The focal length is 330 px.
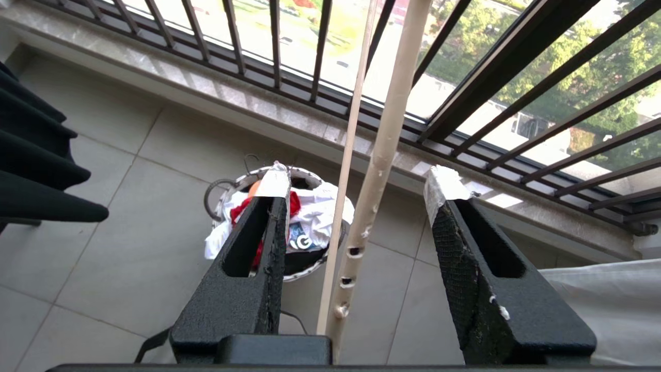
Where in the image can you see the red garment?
(242,207)

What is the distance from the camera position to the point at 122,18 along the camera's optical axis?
3.461ft

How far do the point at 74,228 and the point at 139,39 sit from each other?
2.436 feet

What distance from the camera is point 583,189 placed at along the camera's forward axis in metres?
1.024

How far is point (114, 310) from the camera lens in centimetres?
121.5

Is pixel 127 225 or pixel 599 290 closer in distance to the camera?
pixel 599 290

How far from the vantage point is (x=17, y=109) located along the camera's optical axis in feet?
2.098

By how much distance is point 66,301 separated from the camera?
1.208 m

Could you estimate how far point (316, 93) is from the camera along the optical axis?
41.81 inches

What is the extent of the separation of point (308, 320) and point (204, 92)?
89.4cm

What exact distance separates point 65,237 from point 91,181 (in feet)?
0.735

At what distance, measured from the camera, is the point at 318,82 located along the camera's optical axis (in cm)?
100.4

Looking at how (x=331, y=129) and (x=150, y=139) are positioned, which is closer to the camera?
(x=331, y=129)

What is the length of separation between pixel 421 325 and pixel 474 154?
678 mm

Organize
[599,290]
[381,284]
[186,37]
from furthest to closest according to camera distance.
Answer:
[381,284]
[186,37]
[599,290]

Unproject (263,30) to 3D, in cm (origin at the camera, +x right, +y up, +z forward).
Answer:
(-19.1, 42.8, 92.3)

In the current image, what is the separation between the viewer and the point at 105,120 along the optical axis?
4.452 ft

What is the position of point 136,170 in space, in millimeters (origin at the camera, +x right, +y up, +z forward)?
(-778, 63, 1327)
